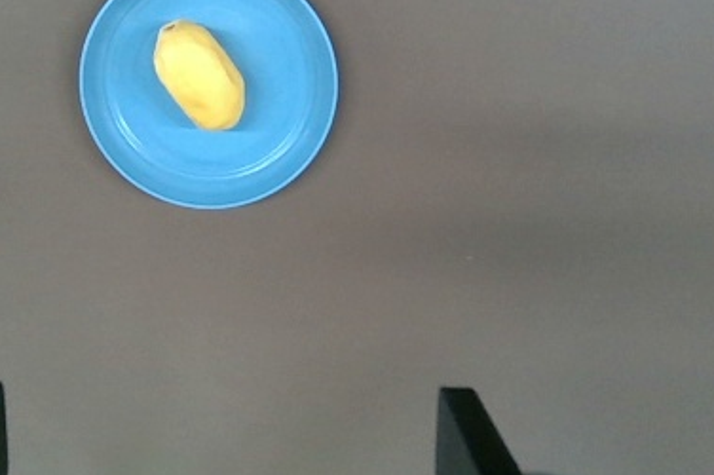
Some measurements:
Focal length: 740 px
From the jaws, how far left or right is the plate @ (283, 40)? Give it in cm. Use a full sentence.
The arm's lateral step to align the jaws with the plate @ (283, 40) is 2.0cm to the right.

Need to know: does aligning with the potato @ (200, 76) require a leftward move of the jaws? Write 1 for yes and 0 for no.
1

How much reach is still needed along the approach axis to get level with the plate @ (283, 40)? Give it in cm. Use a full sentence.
Only counting the approach direction, the plate @ (283, 40) is forward of the fingertip plane by 41.6cm.

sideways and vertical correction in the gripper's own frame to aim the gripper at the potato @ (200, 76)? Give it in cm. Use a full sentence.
To center the potato @ (200, 76) on the tool axis, the gripper moves 4.0cm to the left and 5.9cm up.

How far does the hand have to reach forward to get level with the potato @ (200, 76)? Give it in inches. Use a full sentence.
The along-axis distance from the fingertips to the potato @ (200, 76) works out to 14.8in.

